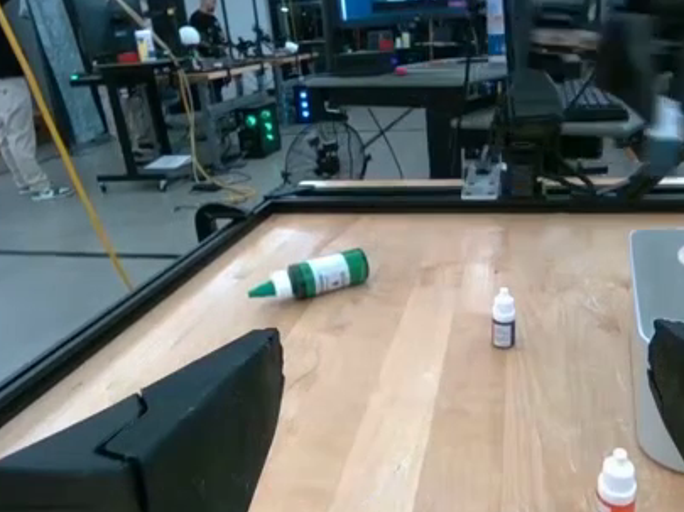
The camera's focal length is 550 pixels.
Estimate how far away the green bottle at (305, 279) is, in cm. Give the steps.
Physical size ≈ 12.1 cm
Opposite edges: (248, 294), (368, 264)
Size in pixels = √((368 - 248)² + (294 - 264)²) = 124 px
Depth = focal length · physical size / size in pixels = 550 · 12.1 / 124 = 53.7 cm
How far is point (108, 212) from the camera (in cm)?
376.9
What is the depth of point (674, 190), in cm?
74.4
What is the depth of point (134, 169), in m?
4.243
